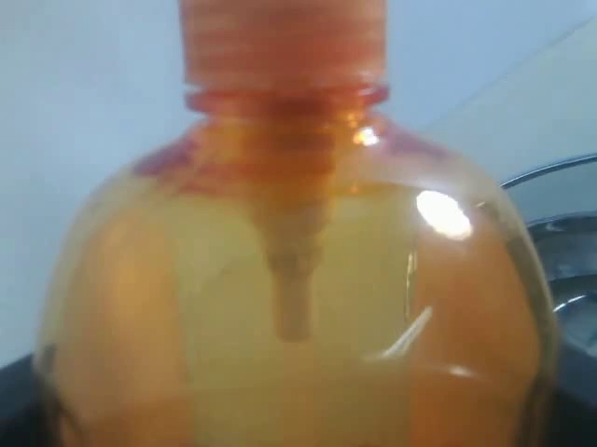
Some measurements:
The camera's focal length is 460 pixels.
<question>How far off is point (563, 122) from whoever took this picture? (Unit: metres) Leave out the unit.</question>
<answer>0.507</answer>
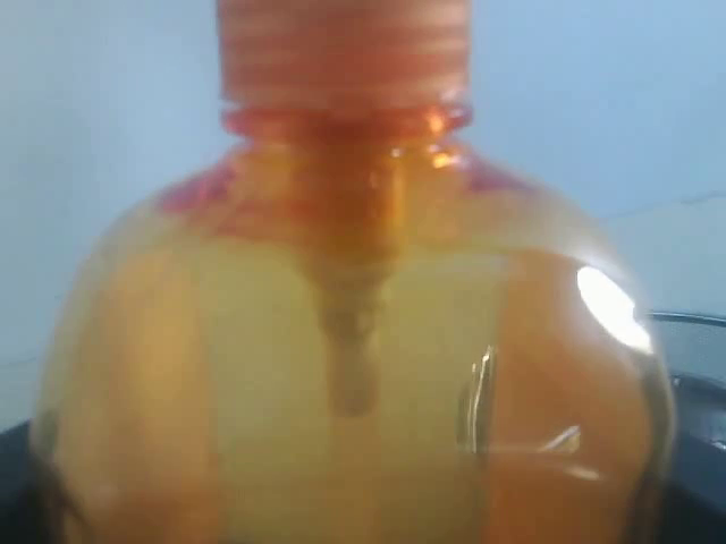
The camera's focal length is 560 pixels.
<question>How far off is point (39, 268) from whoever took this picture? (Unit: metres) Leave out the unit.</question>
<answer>0.419</answer>
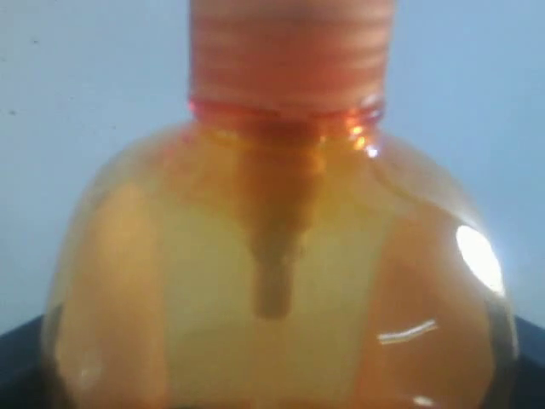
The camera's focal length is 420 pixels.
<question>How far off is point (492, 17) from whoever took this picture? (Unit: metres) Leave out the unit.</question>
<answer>0.529</answer>
